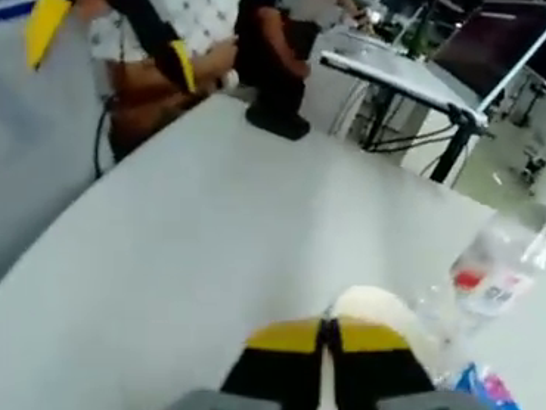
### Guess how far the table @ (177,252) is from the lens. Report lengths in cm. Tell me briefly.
Roughly 24.1 centimeters.

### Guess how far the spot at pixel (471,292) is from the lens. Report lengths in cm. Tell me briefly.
Roughly 18.3 centimeters.

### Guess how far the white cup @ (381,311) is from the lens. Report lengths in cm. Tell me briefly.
Roughly 14.4 centimeters.

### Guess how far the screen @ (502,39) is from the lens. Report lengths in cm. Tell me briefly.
Roughly 35.3 centimeters.

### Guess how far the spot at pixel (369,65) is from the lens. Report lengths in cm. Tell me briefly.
Roughly 36.9 centimeters.

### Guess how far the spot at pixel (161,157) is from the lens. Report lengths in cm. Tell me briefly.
Roughly 32.7 centimeters.

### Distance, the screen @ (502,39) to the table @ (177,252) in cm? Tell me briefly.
Just about 56.3 centimeters.

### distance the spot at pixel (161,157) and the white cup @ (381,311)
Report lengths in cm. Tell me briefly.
That's roughly 27.7 centimeters.

